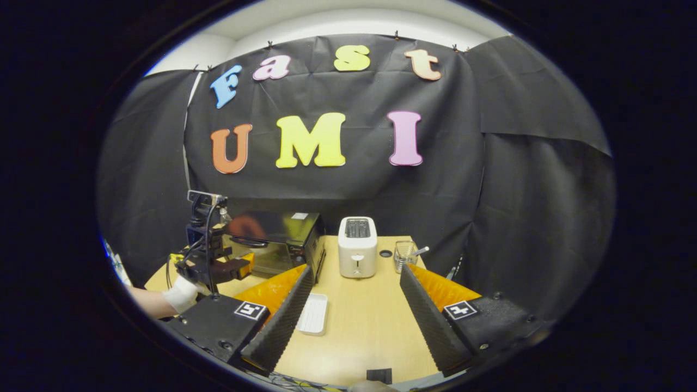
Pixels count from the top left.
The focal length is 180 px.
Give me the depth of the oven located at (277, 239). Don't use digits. four hundred thirty-one millimetres
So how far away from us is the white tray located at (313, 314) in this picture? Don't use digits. three hundred fifty-five millimetres
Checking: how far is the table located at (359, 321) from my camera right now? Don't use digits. three hundred forty-five millimetres
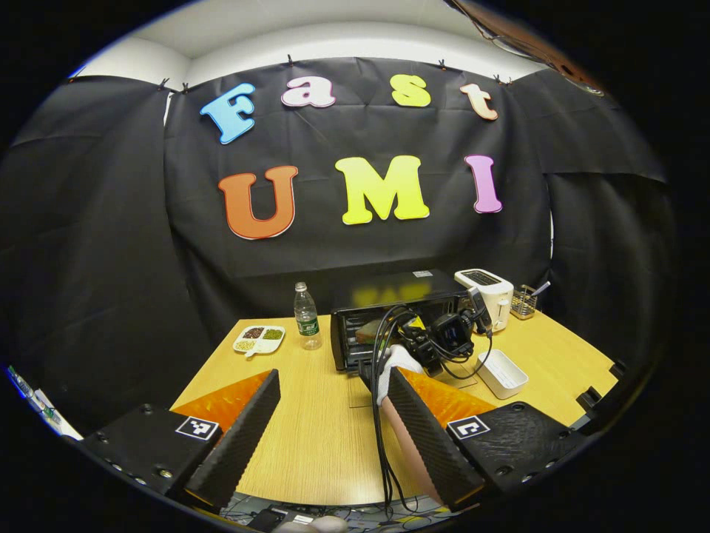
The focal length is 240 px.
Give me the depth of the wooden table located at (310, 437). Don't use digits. three hundred fourteen millimetres
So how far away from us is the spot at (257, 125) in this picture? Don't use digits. seven hundred twelve millimetres
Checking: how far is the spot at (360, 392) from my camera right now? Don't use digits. four hundred thirty-eight millimetres
